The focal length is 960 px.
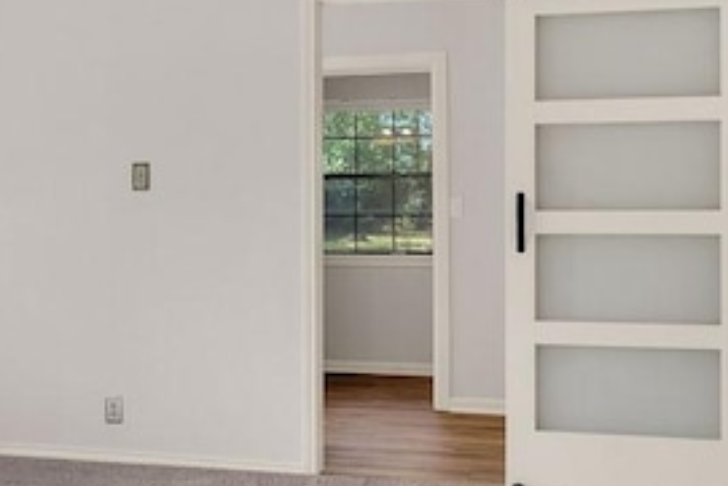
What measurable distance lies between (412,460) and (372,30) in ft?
8.97

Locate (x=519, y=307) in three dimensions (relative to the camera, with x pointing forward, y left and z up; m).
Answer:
(4.05, -0.63, -0.27)

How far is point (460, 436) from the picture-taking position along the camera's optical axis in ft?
17.0

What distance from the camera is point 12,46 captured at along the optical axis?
14.7ft

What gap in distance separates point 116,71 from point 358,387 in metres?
3.04

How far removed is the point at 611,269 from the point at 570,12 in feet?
3.48

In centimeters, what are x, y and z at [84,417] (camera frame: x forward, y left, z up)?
(445, 133, -83)

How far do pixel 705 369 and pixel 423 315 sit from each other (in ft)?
10.6

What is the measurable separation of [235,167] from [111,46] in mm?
839

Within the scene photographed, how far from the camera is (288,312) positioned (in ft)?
14.0

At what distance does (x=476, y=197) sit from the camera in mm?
5941

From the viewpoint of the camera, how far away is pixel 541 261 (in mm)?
4066

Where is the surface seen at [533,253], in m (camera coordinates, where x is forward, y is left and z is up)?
(4.03, -0.69, -0.04)

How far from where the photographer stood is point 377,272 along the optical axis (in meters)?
7.14

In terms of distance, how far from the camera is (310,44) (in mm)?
4245

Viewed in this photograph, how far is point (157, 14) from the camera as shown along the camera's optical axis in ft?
14.3

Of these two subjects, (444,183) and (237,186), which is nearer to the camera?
(237,186)

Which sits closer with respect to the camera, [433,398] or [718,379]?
[718,379]

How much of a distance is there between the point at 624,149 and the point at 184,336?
208 cm

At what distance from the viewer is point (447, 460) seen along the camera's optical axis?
15.2 ft
